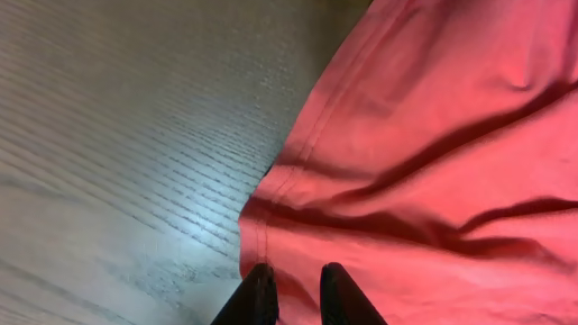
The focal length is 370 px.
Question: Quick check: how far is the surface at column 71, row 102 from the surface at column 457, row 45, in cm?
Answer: Roughly 24.1cm.

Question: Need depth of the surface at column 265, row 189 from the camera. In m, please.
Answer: Roughly 0.238m.

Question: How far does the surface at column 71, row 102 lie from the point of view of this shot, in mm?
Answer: Roughly 228mm.

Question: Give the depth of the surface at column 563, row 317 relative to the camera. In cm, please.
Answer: Roughly 25.5cm.

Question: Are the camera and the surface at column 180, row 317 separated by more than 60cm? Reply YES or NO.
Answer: NO.

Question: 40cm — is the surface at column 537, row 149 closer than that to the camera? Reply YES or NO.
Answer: YES.

